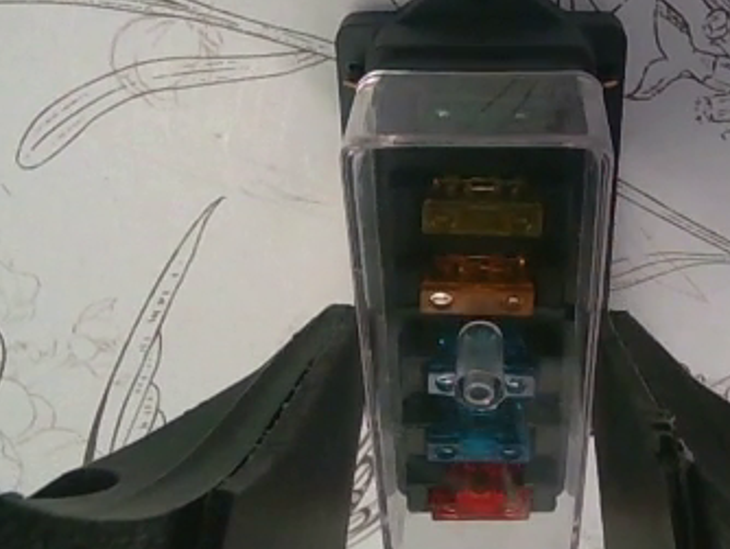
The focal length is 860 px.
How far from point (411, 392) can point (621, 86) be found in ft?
0.22

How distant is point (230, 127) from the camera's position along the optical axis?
0.570 feet

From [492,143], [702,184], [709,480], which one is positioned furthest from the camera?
[702,184]

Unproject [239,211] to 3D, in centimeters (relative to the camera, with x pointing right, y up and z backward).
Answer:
(-2.6, 1.3, -18.4)

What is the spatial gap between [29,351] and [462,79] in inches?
5.14

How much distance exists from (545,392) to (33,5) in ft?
0.38

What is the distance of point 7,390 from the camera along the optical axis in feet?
0.71

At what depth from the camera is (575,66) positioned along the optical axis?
13.1 centimetres

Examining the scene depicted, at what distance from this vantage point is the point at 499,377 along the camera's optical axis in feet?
0.45

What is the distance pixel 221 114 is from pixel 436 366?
68 millimetres

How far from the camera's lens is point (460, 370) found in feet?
0.45

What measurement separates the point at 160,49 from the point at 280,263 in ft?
0.17

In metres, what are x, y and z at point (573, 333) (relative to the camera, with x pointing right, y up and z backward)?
(0.033, -0.009, -0.132)

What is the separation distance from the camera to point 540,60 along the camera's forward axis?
0.434 ft

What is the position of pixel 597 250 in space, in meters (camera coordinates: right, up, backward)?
(0.035, 0.004, -0.126)

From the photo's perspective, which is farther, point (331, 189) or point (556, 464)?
point (331, 189)

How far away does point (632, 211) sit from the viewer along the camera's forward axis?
0.17 m

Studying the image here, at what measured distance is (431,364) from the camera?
14.2 centimetres

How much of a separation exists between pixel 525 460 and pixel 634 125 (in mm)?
69

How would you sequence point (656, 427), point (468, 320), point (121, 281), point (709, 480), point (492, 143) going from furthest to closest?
point (121, 281)
point (468, 320)
point (492, 143)
point (656, 427)
point (709, 480)

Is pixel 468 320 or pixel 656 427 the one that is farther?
pixel 468 320

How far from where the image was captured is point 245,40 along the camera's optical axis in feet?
0.54

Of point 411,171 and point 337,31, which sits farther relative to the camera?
point 337,31
